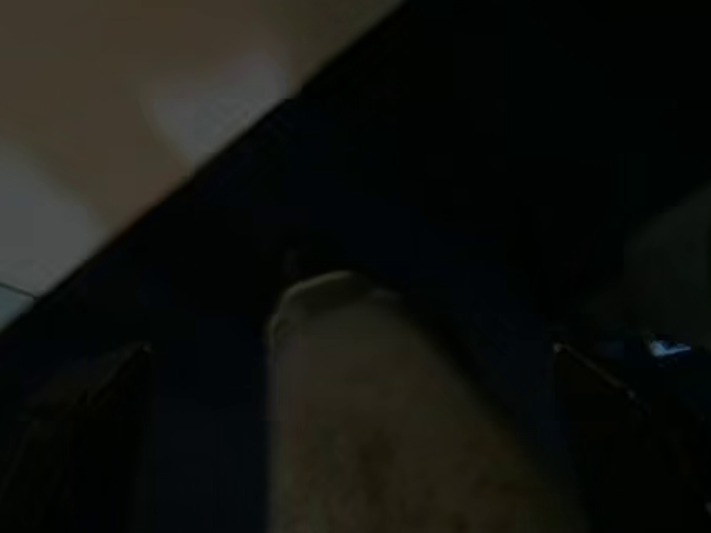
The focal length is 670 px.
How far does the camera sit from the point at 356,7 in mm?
467

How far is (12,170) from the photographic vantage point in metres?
0.405

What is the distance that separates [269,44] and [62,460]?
41.6 cm

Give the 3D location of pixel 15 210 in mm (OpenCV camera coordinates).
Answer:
(-216, -36, 412)

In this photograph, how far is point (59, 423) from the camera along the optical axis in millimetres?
74

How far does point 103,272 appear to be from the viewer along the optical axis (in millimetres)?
451

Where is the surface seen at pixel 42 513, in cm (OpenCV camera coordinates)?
(-3.1, 2.5, 6.4)

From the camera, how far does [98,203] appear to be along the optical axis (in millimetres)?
435

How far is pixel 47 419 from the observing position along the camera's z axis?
0.075 m

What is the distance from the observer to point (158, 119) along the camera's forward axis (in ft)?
1.429

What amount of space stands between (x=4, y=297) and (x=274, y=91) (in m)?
0.228

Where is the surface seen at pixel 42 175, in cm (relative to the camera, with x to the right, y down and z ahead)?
(-19.9, -5.8, 41.4)

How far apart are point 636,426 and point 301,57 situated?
41.6cm

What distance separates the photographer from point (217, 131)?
17.87 inches

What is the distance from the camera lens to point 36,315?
0.440 metres
